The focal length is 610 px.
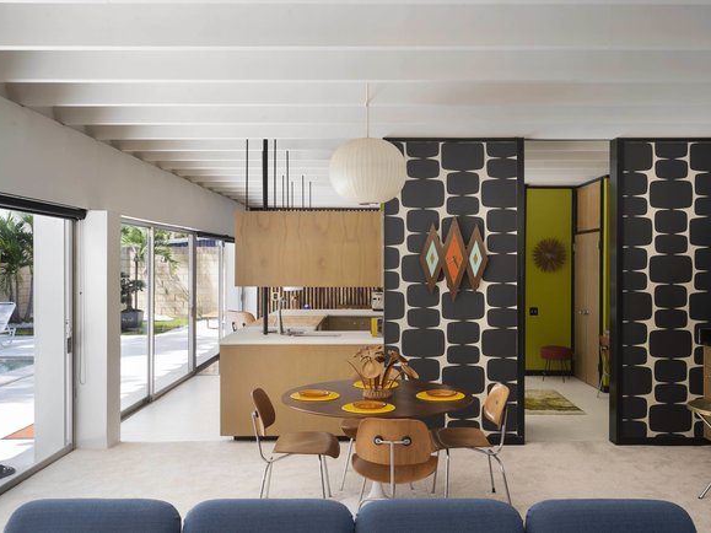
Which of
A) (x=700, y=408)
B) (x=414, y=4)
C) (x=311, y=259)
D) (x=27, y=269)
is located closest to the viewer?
(x=414, y=4)

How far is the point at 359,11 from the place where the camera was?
3240mm

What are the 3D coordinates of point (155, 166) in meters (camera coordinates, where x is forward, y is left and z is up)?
(7.13, 2.34, 1.17)

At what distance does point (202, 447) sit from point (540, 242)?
19.5 ft

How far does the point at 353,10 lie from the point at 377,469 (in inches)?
101

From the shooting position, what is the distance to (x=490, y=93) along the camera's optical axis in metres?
4.59

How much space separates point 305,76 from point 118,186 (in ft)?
9.58

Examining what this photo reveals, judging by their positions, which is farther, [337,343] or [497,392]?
[337,343]

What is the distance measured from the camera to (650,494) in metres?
4.41

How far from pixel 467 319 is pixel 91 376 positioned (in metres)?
3.47

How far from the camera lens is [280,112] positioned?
509 cm

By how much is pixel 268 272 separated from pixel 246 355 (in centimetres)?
84

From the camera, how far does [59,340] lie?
17.4ft

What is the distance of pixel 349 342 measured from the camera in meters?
5.81

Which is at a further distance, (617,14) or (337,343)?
(337,343)

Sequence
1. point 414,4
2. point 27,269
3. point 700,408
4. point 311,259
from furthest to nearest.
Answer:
point 311,259, point 27,269, point 700,408, point 414,4

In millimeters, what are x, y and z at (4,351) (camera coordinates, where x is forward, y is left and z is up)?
(4456, 2573, -625)

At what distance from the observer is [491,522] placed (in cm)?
195

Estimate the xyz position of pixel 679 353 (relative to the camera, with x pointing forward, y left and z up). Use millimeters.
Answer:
(5691, -3017, -806)

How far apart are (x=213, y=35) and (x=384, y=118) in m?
2.18

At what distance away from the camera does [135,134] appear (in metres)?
5.61

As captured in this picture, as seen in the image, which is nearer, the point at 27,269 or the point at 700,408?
the point at 700,408

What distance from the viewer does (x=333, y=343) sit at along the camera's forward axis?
19.0ft
